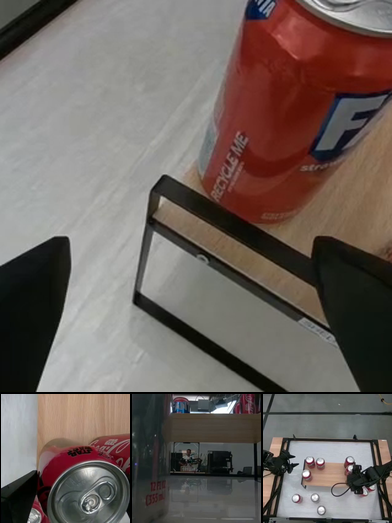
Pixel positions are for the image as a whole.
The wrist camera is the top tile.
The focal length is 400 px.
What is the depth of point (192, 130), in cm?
44.0
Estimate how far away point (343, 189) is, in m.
0.235
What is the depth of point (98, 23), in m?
0.521
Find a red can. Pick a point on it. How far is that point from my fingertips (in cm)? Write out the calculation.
Where the fingertips would meet: pixel (188, 253), depth ≈ 11.0 cm
Red can: pixel (319, 81), depth ≈ 12.5 cm
Ahead = object depth − fingertip depth = 12.5 − 11.0 = 1.5 cm
Right of the fingertips ≈ 4.3 cm
Down from the fingertips ≈ -5.1 cm
Straight-line distance = √(ahead² + right² + down²) = √(1.5² + 4.3² + (-5.1)²) = 6.8 cm
